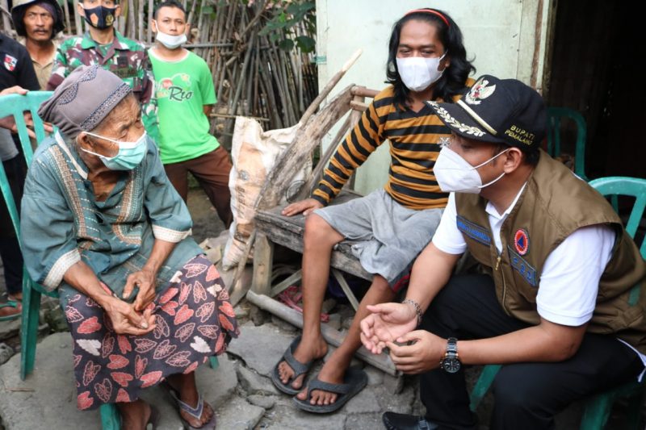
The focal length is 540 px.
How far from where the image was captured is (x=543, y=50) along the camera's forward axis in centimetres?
287

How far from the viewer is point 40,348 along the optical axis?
285cm

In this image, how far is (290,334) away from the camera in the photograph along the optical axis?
315cm

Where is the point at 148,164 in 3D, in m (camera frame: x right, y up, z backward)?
(-0.76, 0.22, -2.37)

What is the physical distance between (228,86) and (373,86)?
8.80ft

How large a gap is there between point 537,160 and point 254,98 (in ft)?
14.7

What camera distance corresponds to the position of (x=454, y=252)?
220cm

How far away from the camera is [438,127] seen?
108 inches

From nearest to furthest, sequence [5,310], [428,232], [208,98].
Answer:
[428,232], [5,310], [208,98]

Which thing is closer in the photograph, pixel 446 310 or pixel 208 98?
pixel 446 310

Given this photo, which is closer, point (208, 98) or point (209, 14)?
point (208, 98)

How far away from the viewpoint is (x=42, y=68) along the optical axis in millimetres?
3744

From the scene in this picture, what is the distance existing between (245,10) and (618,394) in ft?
16.1

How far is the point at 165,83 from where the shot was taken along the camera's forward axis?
146 inches

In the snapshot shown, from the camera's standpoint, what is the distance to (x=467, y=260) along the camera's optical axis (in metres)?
2.64

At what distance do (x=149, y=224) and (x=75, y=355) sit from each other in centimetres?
65

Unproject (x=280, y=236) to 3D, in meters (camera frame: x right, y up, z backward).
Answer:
(-0.24, -0.12, -3.06)

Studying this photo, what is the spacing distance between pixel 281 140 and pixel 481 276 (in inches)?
63.0

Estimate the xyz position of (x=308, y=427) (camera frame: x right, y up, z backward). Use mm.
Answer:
(-65, -973, -2486)

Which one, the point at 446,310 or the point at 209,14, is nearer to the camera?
the point at 446,310

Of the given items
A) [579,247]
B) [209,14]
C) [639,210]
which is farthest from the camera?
[209,14]

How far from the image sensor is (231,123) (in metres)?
6.03

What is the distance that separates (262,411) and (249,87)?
402 cm
